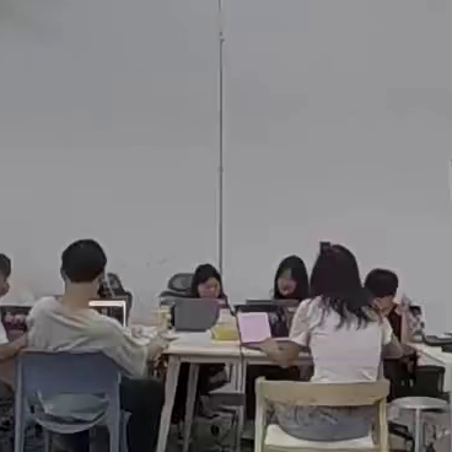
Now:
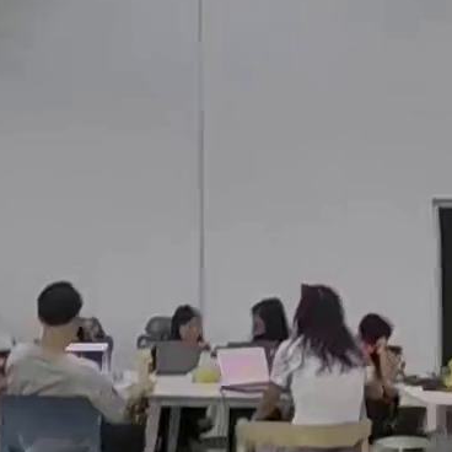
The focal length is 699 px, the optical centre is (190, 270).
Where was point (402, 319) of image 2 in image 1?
[416, 278]
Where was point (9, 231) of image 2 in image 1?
[29, 189]
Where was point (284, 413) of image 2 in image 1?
[303, 371]
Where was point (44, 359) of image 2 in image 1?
[65, 315]
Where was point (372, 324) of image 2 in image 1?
[383, 280]
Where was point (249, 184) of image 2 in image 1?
[269, 143]
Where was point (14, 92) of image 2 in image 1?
[32, 50]
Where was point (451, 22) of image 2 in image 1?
out of view
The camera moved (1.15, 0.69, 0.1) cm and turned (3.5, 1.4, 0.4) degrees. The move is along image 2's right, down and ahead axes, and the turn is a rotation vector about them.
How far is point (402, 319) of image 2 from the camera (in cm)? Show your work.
Same point in image 1: (416, 278)
Lens distortion: too large to triangulate
Depth by eye ≈ 600.1 cm
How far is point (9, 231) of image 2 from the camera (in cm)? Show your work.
Same point in image 1: (29, 189)
Lens distortion: too large to triangulate
Depth by eye ≈ 615.5 cm
